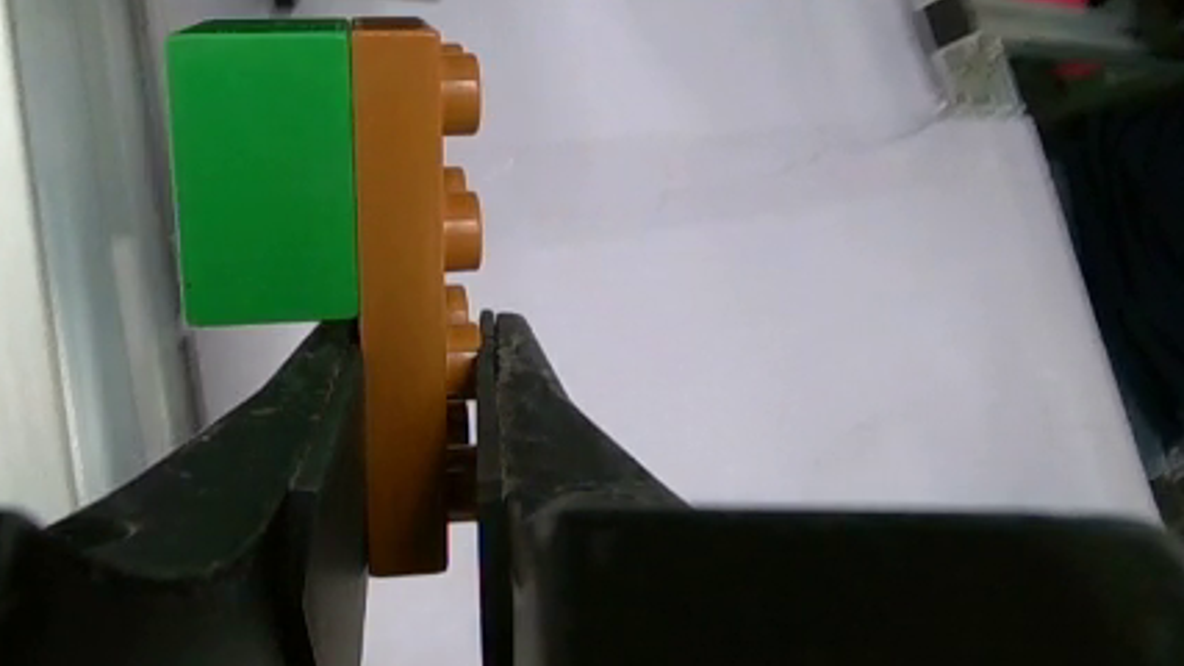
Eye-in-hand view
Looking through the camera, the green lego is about 5 inches away.
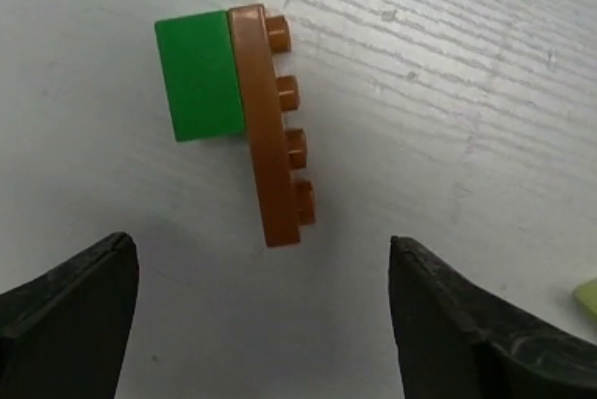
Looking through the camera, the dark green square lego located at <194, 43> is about 6 inches away.
